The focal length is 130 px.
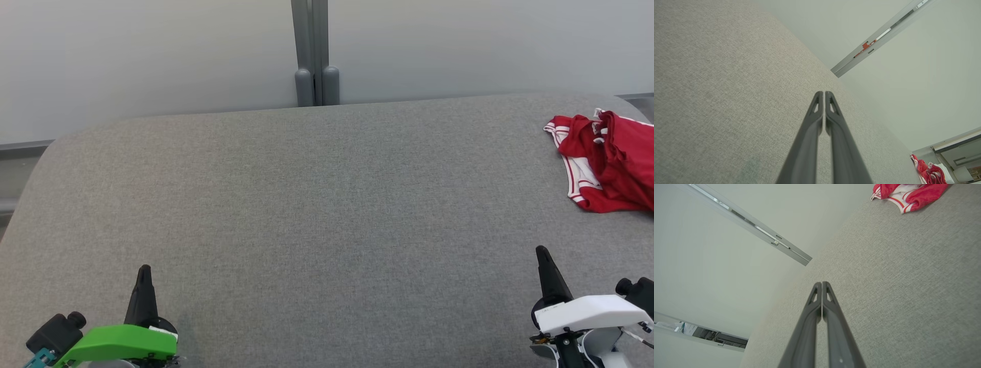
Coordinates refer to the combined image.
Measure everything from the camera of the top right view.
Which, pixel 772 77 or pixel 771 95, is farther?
pixel 772 77

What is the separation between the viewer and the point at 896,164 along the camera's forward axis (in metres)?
0.39

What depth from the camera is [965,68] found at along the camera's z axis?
651mm

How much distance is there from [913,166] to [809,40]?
74.5cm

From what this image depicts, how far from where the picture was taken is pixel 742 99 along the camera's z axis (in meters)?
0.18

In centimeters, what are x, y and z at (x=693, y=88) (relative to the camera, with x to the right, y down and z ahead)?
(-14.3, -0.5, 15.1)

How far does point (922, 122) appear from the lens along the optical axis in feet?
2.95

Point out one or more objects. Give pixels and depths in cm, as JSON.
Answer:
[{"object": "garment", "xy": [929, 174], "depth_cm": 50.2}]

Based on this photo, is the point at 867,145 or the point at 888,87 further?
the point at 888,87

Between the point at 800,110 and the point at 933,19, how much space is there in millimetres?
737

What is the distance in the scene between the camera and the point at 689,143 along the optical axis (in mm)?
127

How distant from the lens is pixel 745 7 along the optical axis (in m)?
0.32

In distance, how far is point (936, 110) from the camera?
2.720 ft

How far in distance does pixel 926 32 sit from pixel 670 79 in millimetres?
860

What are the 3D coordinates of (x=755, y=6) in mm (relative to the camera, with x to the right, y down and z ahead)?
(-172, -236, 357)

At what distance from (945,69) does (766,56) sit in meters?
0.89

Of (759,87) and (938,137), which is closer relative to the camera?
(759,87)

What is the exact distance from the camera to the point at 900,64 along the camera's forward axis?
0.70m
